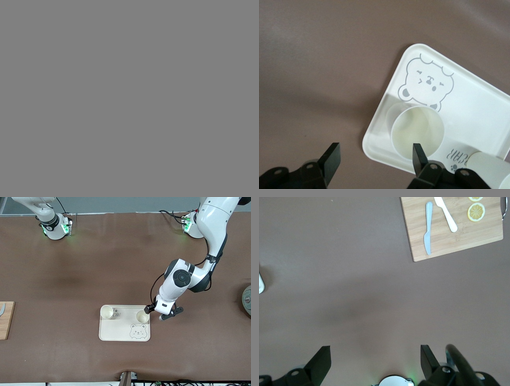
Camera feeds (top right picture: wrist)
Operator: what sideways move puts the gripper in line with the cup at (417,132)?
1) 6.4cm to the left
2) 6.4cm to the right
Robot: 2)
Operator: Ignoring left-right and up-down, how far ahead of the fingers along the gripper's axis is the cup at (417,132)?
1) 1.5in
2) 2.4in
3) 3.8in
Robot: 3)
